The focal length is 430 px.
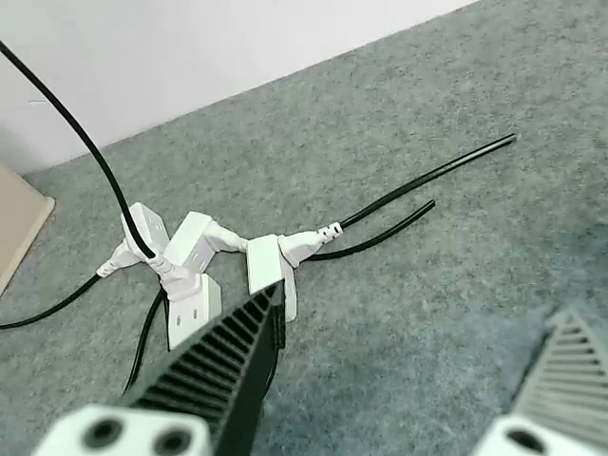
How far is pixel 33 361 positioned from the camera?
0.322 m

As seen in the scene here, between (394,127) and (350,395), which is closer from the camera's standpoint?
(350,395)

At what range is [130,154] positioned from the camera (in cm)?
46.8

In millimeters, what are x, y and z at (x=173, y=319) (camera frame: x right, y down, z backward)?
(-80, 56, -267)

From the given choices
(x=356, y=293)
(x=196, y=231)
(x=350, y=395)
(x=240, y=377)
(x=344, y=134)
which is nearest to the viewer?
(x=240, y=377)

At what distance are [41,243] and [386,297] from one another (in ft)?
1.162

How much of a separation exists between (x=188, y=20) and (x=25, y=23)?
0.506 feet

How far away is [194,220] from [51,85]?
279 mm

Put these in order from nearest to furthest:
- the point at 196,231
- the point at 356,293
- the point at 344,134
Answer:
the point at 356,293 → the point at 196,231 → the point at 344,134

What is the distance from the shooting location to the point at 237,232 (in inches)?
12.71

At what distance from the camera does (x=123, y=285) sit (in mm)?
336

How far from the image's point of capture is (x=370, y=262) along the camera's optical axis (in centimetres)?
26.0

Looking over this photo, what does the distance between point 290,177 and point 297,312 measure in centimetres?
12.3

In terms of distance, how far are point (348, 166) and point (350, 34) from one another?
0.176m

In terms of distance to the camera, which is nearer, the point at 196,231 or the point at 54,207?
the point at 196,231

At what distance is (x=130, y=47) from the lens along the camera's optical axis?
1.395 feet

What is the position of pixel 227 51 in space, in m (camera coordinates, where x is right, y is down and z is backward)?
(-0.074, -0.179, -0.431)

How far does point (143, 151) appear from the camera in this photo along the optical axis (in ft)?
1.512

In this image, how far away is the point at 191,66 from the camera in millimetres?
443

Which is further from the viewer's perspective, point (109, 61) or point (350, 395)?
point (109, 61)

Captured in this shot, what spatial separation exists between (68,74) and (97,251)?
0.200m

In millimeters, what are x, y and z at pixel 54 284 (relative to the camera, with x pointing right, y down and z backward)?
(-213, 47, -372)

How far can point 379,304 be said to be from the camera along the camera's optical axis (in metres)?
0.240
